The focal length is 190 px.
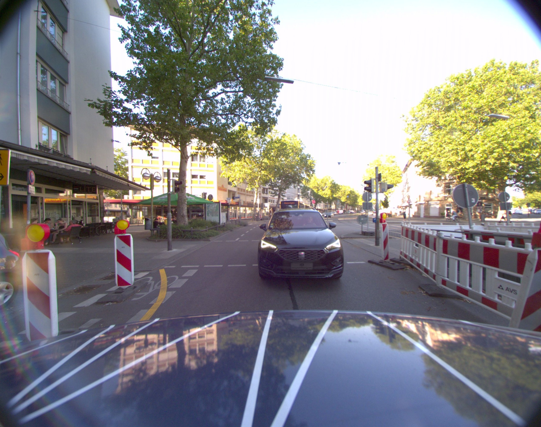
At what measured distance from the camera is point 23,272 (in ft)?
6.49

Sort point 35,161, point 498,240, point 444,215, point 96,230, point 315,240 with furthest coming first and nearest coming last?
point 444,215 → point 96,230 → point 35,161 → point 498,240 → point 315,240

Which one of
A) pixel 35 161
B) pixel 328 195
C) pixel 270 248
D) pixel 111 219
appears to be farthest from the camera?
pixel 328 195

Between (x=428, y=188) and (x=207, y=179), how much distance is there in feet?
151

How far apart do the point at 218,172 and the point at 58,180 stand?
76.3 ft

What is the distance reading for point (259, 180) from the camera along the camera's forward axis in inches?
1201

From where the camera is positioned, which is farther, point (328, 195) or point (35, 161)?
point (328, 195)

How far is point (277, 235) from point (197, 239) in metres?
7.03

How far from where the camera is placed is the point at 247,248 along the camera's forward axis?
29.0 feet

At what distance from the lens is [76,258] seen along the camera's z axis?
7.11 metres

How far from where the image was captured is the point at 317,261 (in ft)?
11.6

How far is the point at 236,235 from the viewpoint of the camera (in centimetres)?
1323

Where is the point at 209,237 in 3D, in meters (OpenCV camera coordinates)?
(-3.60, 1.28, 10.98)

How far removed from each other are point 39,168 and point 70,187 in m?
4.79

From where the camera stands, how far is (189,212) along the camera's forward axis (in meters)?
31.2

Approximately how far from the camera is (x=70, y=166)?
8.03 metres

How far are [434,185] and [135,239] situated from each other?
5246 centimetres

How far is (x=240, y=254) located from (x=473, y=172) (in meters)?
34.6

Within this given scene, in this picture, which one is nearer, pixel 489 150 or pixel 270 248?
pixel 270 248

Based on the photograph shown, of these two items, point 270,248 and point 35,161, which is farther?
point 35,161

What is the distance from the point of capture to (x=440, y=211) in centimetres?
3980

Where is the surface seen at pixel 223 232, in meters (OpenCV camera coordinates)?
(-3.64, 1.29, 14.39)

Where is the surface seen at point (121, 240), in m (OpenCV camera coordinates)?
(-8.87, 1.51, 11.26)
